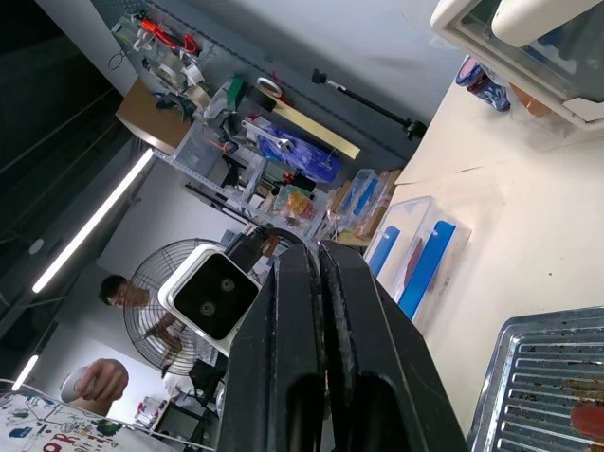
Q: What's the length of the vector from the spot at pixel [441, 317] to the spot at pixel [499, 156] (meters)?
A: 0.227
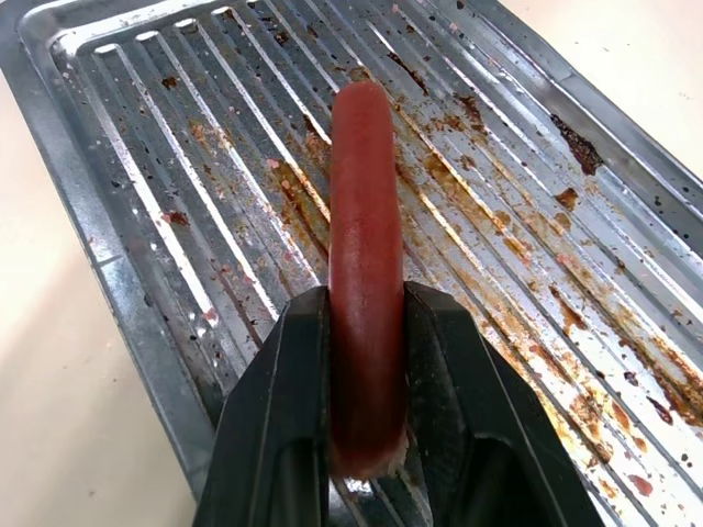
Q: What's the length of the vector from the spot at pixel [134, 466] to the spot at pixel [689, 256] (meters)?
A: 0.158
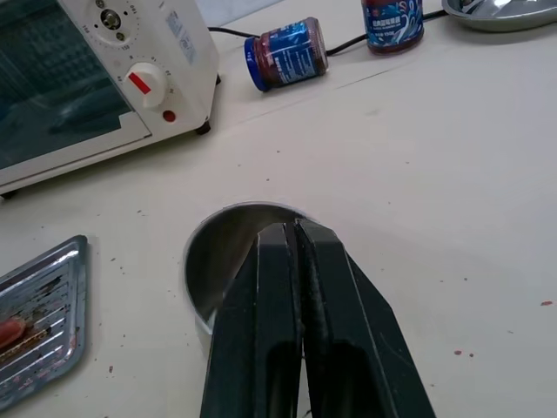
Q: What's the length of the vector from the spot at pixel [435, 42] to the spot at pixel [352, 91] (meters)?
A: 0.112
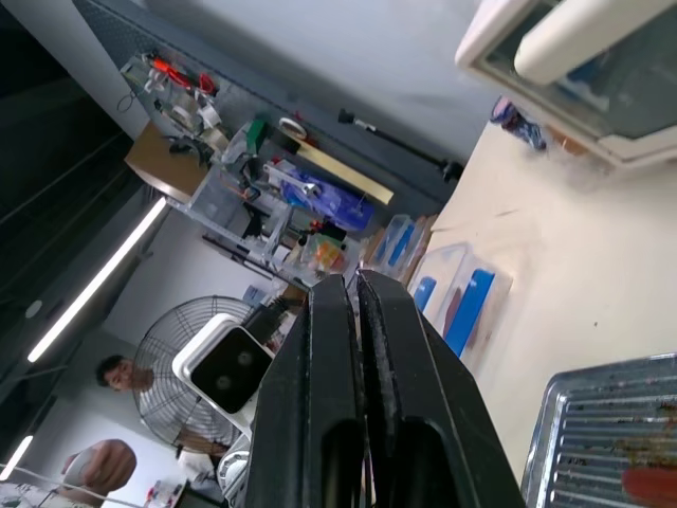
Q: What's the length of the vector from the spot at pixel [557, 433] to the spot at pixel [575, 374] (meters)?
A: 0.045
